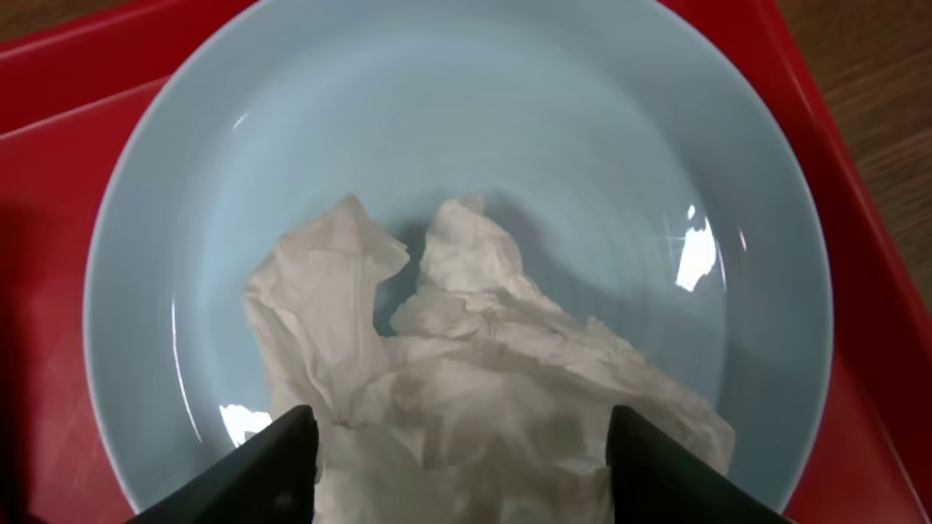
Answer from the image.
* **gripper tip distance to the plate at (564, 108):** 10 cm.
* **the white tissue depth (from camera):** 9 cm.
